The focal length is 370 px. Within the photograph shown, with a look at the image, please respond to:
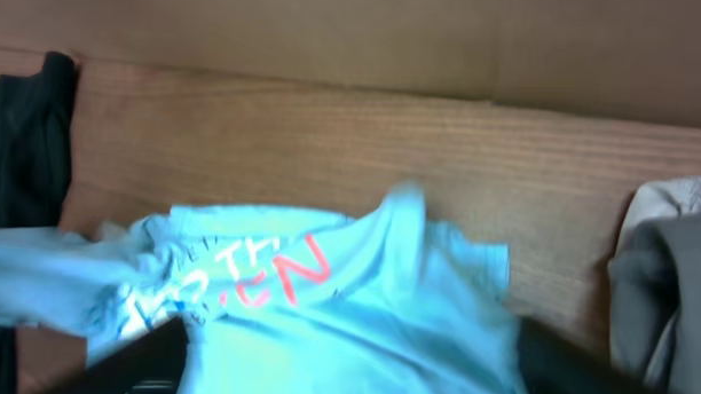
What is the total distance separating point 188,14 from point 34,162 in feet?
1.03

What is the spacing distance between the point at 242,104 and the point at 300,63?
96 mm

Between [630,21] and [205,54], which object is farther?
[205,54]

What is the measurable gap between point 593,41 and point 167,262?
38.6cm

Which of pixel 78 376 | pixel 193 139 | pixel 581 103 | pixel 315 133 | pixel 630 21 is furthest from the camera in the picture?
pixel 193 139

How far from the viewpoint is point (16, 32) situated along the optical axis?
491 mm

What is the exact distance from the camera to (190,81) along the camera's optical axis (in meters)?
0.45

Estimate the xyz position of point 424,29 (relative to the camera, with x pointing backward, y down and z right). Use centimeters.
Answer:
(-26.2, -11.9, 5.2)

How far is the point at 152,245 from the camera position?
370 mm

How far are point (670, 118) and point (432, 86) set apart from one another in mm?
182

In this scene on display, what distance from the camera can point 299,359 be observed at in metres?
0.32

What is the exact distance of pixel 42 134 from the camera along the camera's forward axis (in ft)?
1.55

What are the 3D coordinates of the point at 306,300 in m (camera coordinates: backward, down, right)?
(-0.310, 0.086, -0.037)

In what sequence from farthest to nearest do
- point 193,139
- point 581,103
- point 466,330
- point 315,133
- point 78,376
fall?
1. point 193,139
2. point 315,133
3. point 581,103
4. point 466,330
5. point 78,376

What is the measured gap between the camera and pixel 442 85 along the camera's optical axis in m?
0.33

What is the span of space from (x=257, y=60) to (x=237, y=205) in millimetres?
148

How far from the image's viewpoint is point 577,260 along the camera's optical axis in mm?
275

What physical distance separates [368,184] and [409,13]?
14.8 cm

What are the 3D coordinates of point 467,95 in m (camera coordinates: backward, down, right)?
(-0.331, -0.091, 0.105)

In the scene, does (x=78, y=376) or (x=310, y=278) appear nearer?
(x=78, y=376)

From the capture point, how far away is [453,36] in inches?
10.26

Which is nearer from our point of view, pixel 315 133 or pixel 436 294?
pixel 436 294

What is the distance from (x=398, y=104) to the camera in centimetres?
35.4
